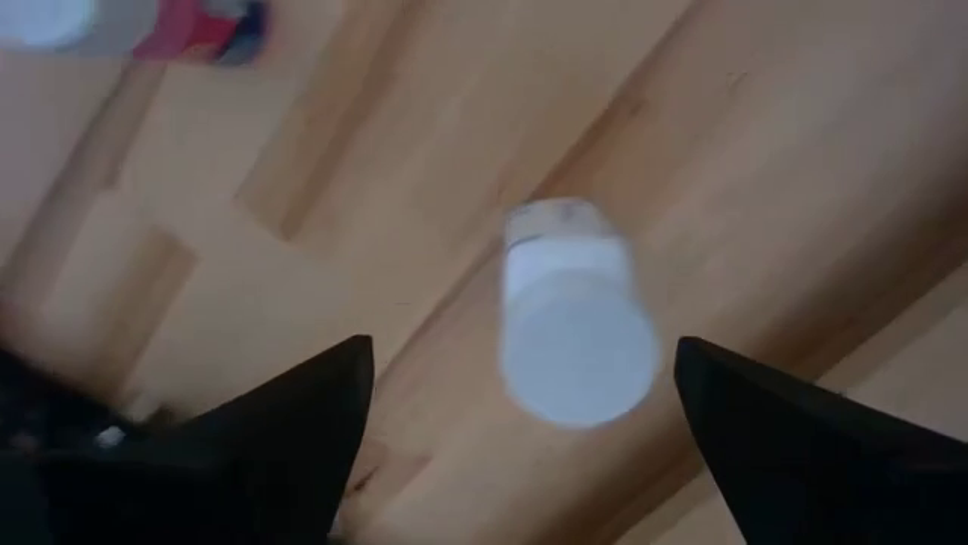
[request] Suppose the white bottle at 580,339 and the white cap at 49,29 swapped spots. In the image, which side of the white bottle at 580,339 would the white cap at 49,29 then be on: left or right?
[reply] Right
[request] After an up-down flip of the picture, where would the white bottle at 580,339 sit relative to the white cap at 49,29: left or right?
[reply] Right
